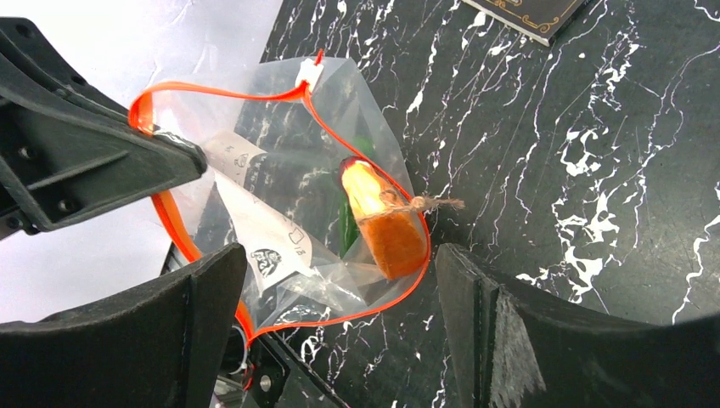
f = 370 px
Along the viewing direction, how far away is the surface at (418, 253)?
It's roughly 20.4 centimetres from the lens.
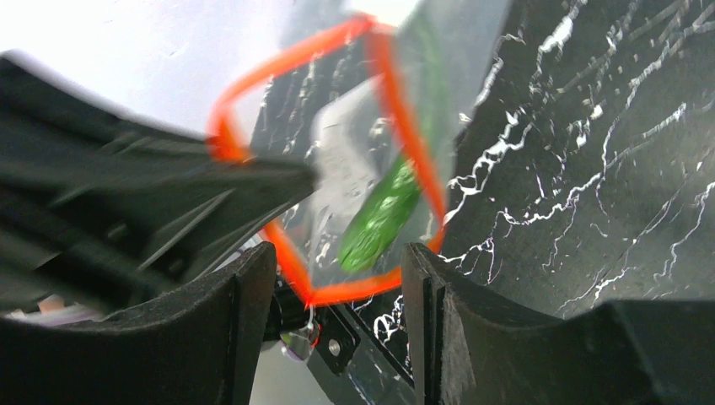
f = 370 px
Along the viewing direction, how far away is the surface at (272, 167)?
It's roughly 15.4 centimetres from the lens.
